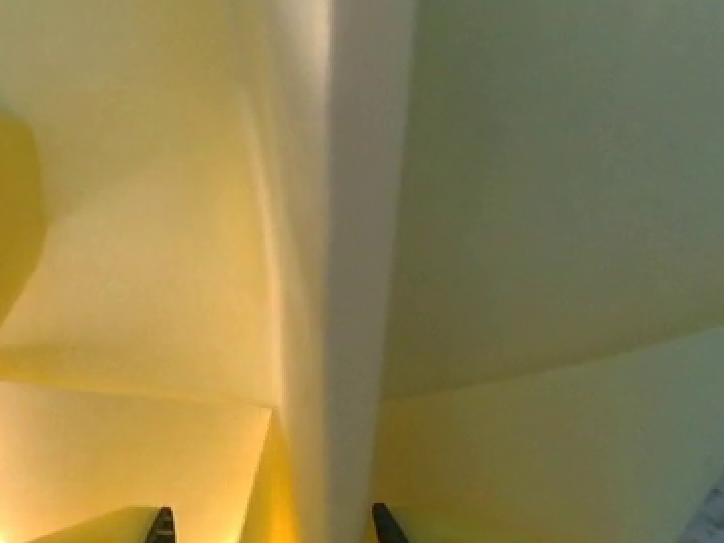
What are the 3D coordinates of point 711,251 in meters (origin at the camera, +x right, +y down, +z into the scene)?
(0.034, -0.002, 0.080)

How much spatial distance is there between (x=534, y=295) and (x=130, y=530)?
0.05 m

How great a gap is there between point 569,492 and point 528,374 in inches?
0.53

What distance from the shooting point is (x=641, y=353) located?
0.08 meters

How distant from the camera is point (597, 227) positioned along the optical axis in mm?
83

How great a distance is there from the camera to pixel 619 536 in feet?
0.29

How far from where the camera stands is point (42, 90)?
80 mm

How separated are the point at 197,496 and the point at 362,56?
0.06 meters

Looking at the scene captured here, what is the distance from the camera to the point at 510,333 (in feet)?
0.29

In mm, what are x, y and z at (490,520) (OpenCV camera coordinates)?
(14, 28, 92)

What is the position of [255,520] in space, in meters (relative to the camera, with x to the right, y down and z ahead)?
(-0.013, 0.030, 0.094)

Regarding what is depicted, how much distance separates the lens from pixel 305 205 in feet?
0.29

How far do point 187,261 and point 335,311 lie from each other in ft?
0.06

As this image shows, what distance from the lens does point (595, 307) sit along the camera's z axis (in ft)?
0.28

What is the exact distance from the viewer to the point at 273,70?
8.5 cm

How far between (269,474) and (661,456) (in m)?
0.04

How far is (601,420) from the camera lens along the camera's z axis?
0.09 m
